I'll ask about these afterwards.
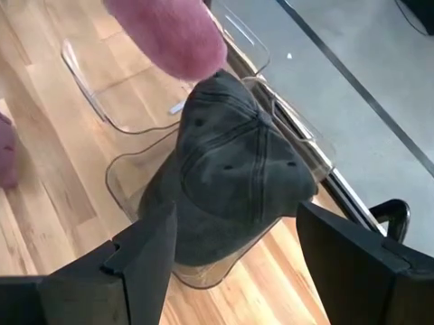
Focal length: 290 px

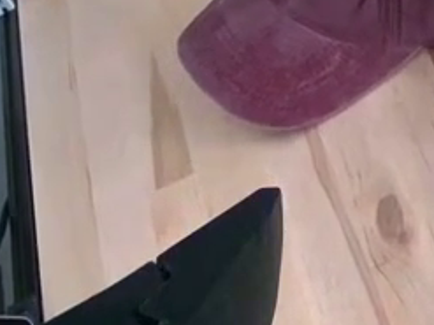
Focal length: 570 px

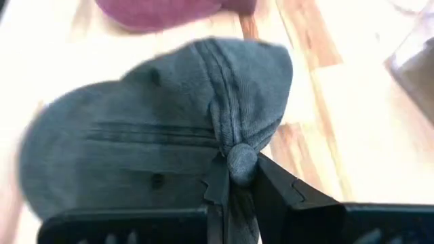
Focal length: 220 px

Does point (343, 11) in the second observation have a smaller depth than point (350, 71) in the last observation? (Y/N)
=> N
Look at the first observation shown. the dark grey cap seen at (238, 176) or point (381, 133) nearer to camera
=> dark grey cap seen at (238, 176)
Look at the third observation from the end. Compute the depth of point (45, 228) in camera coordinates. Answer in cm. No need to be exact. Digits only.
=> 37
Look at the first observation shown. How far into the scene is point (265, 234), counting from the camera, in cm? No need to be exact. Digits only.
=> 41
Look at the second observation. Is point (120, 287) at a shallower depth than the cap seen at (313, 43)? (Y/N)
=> Y
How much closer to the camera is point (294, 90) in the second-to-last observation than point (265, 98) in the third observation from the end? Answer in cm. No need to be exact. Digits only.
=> 14
